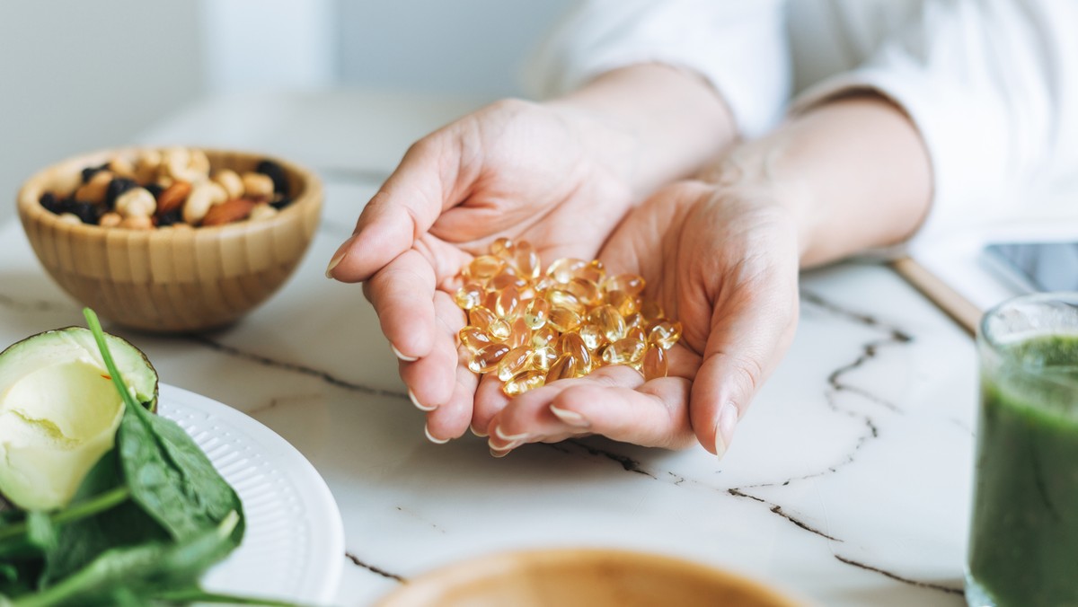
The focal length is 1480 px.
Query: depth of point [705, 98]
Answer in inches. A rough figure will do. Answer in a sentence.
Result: The camera is 34 inches from point [705, 98].
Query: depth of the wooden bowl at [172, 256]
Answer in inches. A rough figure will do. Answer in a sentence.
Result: The camera is 25 inches from the wooden bowl at [172, 256].
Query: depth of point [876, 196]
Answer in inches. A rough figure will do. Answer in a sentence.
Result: The camera is 30 inches from point [876, 196].
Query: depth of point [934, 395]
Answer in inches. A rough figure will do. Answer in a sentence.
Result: The camera is 26 inches from point [934, 395].
